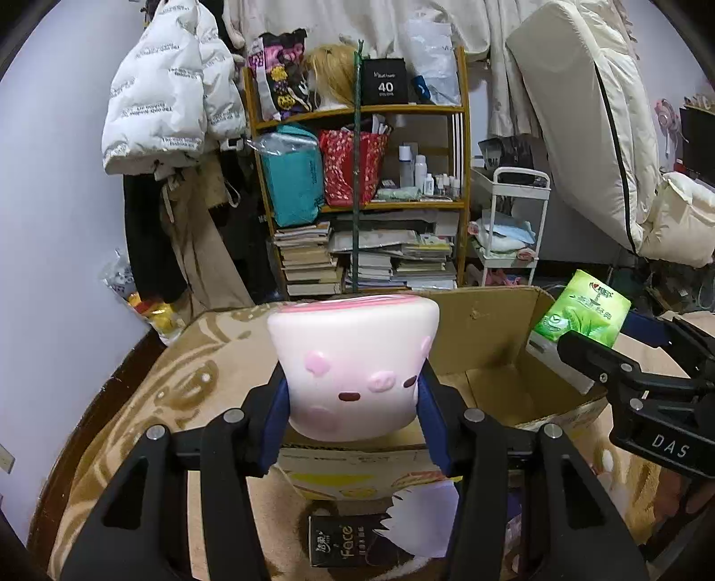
What is the depth value of the surface at (369,128)? The camera sees the surface at (369,128) at a depth of 75.0 centimeters.
how far between the surface at (346,480) and the open cardboard box seen at (492,326) The distance of the surface at (346,480) from the open cardboard box seen at (492,326) is about 20.5 centimeters.
Is the distance from the camera to the surface at (249,450) smaller than the distance from the camera to the open cardboard box seen at (492,326)? Write 1 for yes and 0 for no. 1
